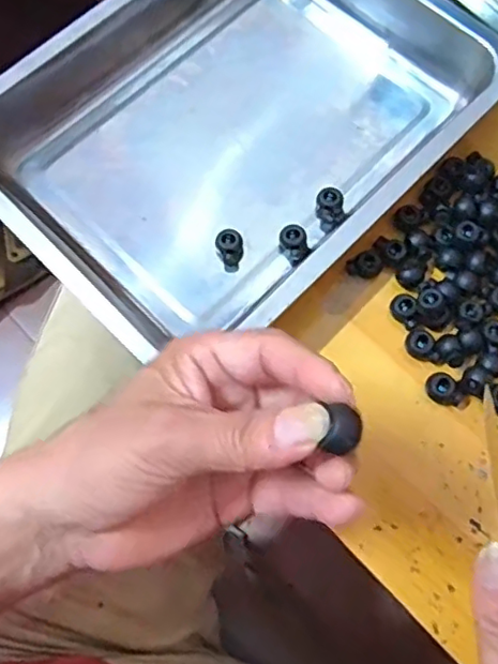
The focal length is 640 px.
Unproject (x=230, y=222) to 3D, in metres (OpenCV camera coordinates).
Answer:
(-0.012, -0.074, 0.421)

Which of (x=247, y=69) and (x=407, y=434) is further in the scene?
(x=247, y=69)

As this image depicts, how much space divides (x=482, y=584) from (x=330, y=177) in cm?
27.0

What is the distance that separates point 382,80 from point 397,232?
4.89 inches

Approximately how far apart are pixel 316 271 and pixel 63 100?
221mm

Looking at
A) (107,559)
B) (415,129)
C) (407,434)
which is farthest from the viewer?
(415,129)

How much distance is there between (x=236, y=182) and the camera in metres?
0.429

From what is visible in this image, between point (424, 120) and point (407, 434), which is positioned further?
point (424, 120)

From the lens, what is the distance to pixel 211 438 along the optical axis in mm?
234

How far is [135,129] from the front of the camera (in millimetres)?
449

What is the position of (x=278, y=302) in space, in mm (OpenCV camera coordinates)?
(17, -17, 358)

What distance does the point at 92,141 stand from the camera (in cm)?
44.4

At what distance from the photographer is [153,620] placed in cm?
41.2

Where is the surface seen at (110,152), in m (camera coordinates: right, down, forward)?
(-0.098, -0.127, 0.443)

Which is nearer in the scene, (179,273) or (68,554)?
(68,554)

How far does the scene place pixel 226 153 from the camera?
0.435 metres

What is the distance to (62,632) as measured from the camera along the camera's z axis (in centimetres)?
39.9

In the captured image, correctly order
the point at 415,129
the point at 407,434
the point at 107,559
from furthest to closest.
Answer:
the point at 415,129, the point at 407,434, the point at 107,559

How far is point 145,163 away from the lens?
17.39 inches

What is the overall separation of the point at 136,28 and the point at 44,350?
0.240 m

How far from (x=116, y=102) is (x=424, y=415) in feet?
0.992

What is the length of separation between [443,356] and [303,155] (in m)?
0.165

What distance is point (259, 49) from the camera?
45.4cm
